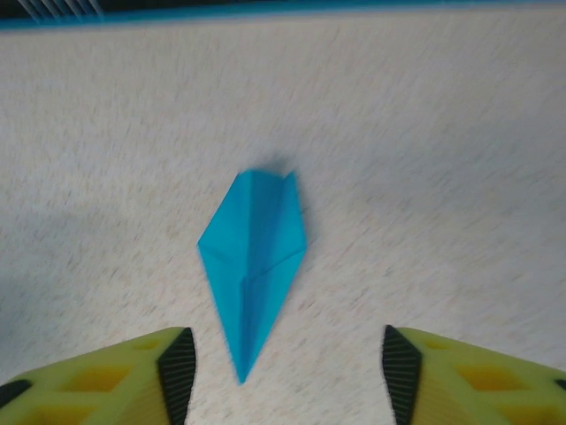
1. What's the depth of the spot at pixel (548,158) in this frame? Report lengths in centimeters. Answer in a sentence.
Along the camera's viewing axis, the spot at pixel (548,158) is 34.9 centimeters out.
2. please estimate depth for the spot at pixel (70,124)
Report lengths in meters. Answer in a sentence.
From the viewpoint of this photo, the spot at pixel (70,124) is 0.440 meters away.
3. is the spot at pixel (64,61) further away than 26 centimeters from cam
Yep.
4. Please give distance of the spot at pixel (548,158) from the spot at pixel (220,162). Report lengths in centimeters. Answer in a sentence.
The straight-line distance between the spot at pixel (548,158) and the spot at pixel (220,162) is 34.4 centimeters.
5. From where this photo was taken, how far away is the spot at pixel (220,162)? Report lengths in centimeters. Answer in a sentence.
The camera sees the spot at pixel (220,162) at a depth of 39.2 centimeters.
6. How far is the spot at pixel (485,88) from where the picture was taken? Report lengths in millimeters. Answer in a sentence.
The z-distance from the camera to the spot at pixel (485,88) is 389 millimeters.
